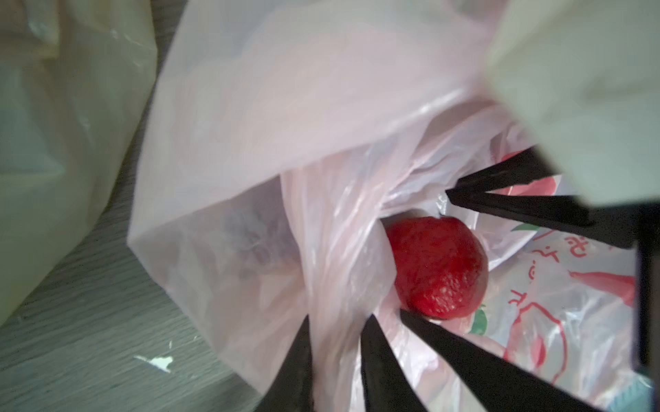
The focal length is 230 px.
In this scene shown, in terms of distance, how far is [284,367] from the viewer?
67 mm

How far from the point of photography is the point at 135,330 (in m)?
0.128

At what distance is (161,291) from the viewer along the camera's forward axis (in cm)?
12.9

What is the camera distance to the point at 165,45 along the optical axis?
0.373 ft

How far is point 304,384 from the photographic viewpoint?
6.2cm

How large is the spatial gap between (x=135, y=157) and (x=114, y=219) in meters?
0.032

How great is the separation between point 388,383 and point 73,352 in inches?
6.59

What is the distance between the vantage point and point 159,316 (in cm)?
13.0

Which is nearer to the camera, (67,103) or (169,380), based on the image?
(67,103)

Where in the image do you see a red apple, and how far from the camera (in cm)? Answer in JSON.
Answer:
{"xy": [435, 264], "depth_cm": 10.4}

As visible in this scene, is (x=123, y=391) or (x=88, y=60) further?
(x=123, y=391)

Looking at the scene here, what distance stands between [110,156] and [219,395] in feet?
0.464

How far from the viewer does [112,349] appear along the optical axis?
0.415ft

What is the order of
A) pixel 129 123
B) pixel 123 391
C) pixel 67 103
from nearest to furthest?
1. pixel 67 103
2. pixel 129 123
3. pixel 123 391

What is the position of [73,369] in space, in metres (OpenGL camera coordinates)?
(-0.139, -0.085, -0.123)

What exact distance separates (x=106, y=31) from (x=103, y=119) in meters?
0.033

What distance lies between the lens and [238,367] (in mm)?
143

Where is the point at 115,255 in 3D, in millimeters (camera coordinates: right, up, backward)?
(-116, -28, -122)
